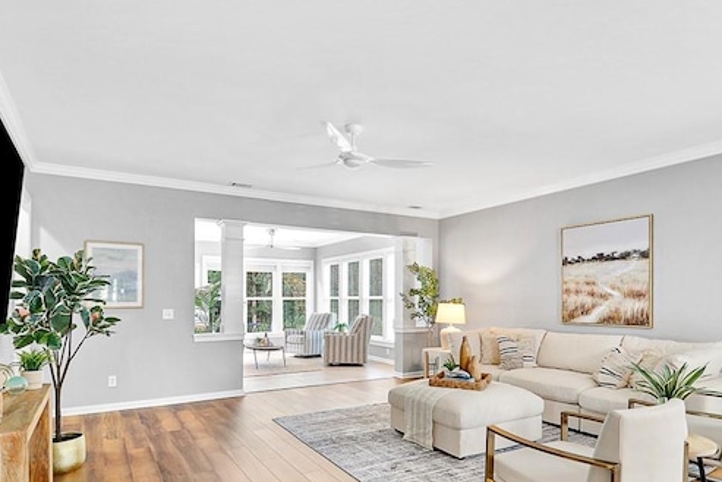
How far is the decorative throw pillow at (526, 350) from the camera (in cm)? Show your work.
Endpoints: (527, 336), (527, 367)
Actual size ≈ 35.4 cm
Size in the image = 367 − 336 = 31 px
Focal length ≈ 460 px
Depth = focal length × actual size / size in the image = 460 × 35.4 / 31 = 525.3 cm
